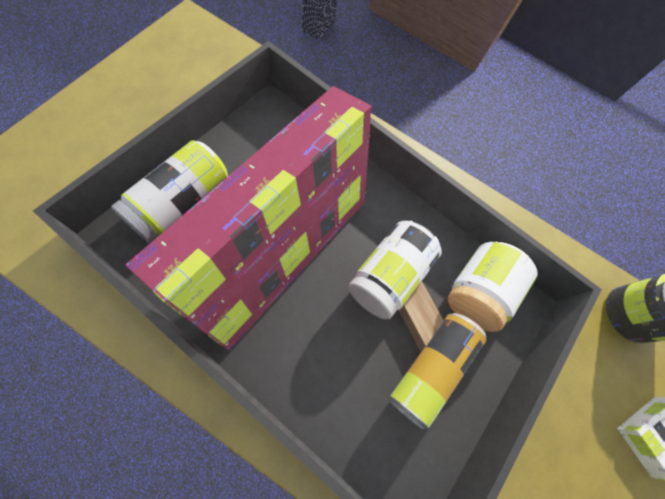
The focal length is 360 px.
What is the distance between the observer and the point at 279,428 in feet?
1.23

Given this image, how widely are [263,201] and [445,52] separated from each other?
190.4cm

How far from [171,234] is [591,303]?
0.51 m

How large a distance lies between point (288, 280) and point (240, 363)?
12.1 centimetres

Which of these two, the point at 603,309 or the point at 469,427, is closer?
the point at 469,427

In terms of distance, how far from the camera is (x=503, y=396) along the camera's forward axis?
0.49 m

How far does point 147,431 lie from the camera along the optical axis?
3.669 feet

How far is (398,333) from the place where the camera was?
49.9cm

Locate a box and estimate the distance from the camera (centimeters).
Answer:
(263, 221), 34.6 centimeters

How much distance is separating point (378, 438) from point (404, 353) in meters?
0.11

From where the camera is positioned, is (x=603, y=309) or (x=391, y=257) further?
(x=603, y=309)

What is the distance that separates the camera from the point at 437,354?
421mm

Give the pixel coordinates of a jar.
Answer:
[395, 269]

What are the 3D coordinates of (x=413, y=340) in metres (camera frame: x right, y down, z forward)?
(0.112, 0.126, 0.499)

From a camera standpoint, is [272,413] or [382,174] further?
[382,174]

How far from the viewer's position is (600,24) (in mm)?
1684

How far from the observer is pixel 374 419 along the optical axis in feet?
1.50

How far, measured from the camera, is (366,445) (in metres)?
0.45

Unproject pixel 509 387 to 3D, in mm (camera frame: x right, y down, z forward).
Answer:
(240, 187, 488)
